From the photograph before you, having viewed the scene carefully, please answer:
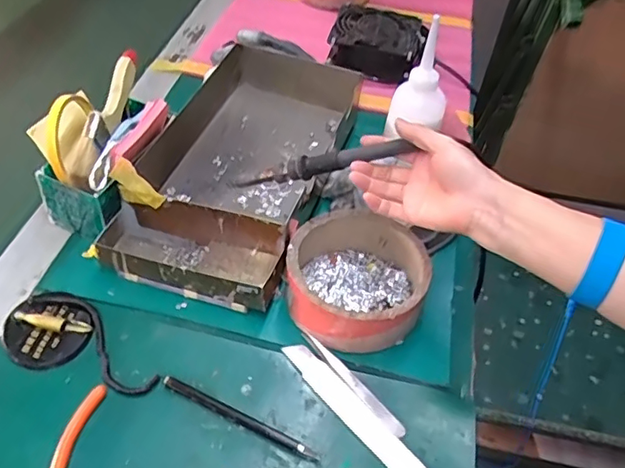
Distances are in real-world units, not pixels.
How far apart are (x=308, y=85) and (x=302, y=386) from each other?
0.386m

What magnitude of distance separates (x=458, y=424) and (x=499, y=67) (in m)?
0.825

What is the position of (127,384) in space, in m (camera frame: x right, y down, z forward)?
(-0.147, 0.120, 0.441)

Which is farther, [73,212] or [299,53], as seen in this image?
[299,53]

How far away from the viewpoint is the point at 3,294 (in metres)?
0.489

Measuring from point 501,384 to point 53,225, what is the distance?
87.9 centimetres

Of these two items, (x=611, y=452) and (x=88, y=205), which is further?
(x=611, y=452)

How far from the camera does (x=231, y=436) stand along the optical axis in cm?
42.2

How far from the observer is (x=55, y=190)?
1.658 feet

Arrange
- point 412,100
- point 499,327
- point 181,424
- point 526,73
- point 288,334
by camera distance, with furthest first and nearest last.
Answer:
point 499,327, point 526,73, point 412,100, point 288,334, point 181,424

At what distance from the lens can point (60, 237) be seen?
537 mm

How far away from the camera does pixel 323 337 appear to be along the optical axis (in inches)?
18.38

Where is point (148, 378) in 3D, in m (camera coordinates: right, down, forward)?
(-0.131, 0.116, 0.443)

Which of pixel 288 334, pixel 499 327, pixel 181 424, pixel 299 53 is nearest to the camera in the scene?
pixel 181 424

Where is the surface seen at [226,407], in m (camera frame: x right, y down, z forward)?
(-0.067, 0.134, 0.430)

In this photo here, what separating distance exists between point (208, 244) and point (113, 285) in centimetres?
9.2

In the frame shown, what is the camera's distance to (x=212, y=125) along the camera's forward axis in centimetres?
64.0

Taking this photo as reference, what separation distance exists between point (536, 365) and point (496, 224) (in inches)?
32.17

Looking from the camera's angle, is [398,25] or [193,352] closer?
[193,352]

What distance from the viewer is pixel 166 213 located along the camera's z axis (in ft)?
1.653

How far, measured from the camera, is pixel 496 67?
106.5 cm

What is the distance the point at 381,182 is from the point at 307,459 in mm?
230

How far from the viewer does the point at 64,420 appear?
417 mm
